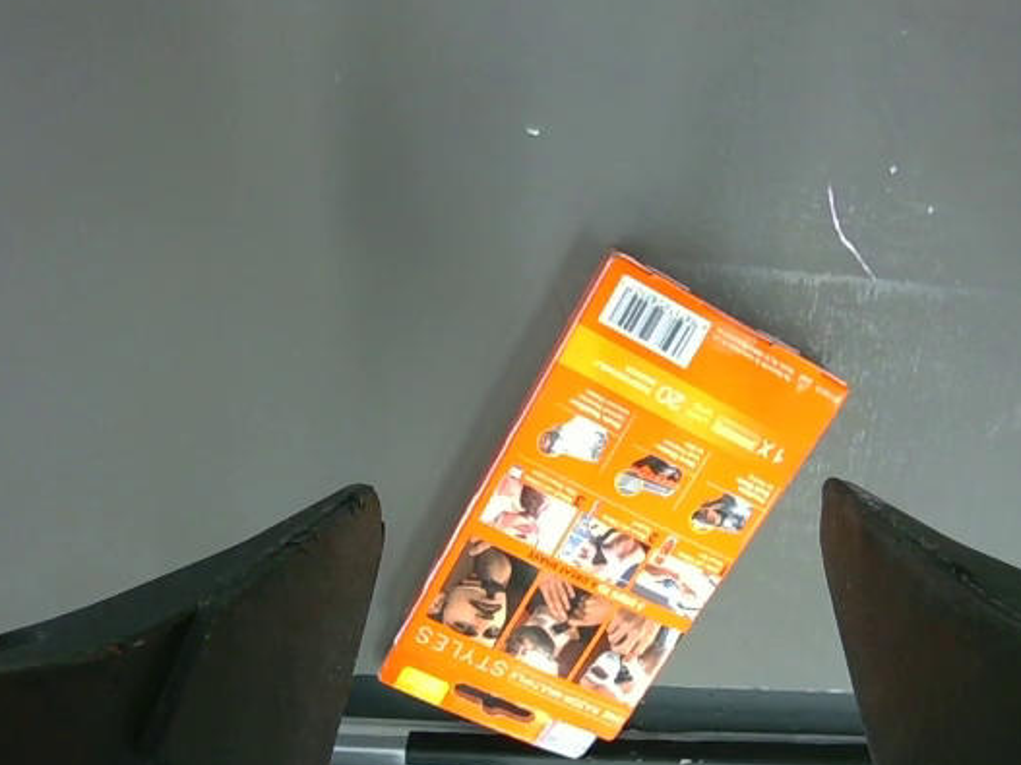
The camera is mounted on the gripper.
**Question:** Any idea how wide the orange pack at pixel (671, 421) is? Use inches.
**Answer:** Roughly 3.9 inches.

